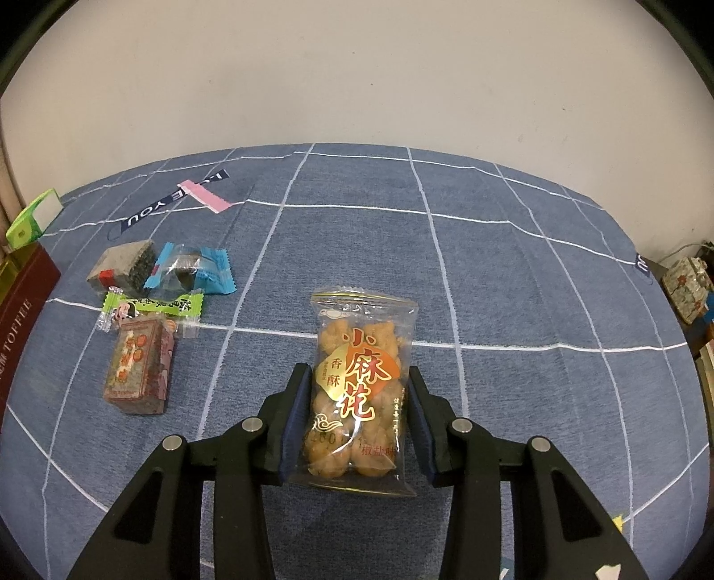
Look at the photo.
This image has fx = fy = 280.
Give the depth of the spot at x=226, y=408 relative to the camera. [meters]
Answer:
0.115 meters.
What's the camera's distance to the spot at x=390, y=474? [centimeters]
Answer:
8.6 centimeters.
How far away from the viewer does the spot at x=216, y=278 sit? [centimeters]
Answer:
15.5 centimeters.
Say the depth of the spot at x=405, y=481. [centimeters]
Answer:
9.8 centimeters.
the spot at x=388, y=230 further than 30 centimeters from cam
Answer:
No.
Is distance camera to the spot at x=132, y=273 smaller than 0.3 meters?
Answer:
Yes.
